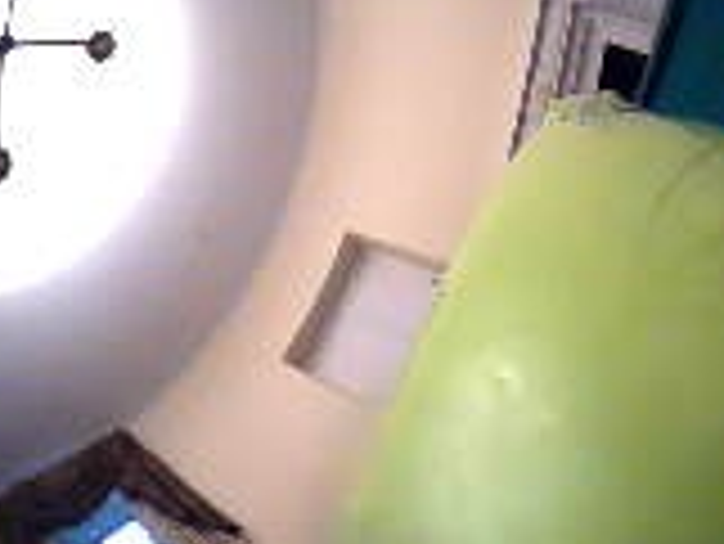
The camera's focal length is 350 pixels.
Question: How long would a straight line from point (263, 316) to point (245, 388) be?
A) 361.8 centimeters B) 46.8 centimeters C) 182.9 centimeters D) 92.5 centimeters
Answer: D

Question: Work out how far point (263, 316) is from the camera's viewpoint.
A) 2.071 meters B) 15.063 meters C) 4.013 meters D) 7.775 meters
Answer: C

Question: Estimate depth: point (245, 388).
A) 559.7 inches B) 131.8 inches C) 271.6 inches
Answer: B

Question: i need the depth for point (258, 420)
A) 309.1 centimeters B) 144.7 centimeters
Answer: A

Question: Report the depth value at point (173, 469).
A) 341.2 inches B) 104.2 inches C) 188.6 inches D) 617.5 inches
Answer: B

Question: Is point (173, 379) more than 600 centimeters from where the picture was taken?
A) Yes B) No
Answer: B

